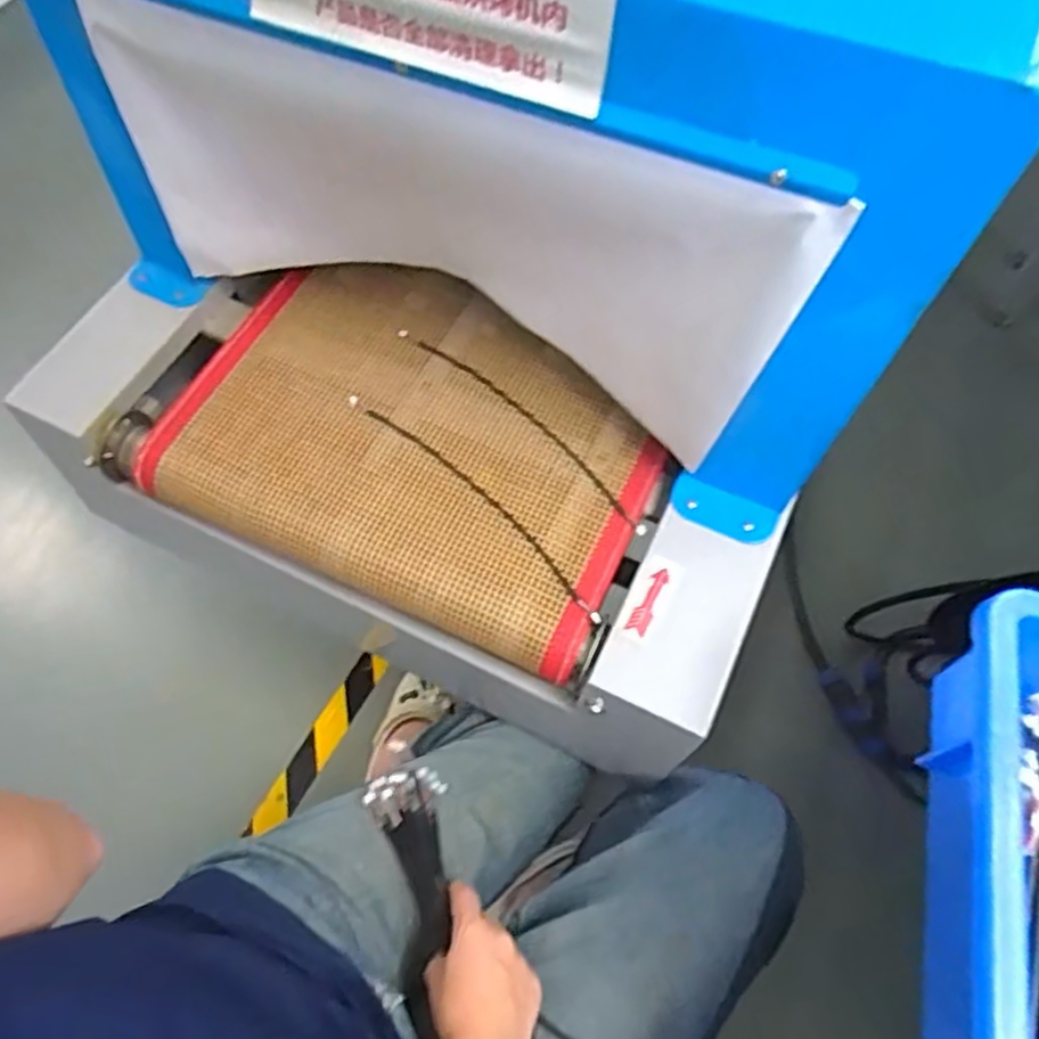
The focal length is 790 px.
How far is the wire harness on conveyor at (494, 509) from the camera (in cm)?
63.1
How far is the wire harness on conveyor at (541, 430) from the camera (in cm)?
66.7
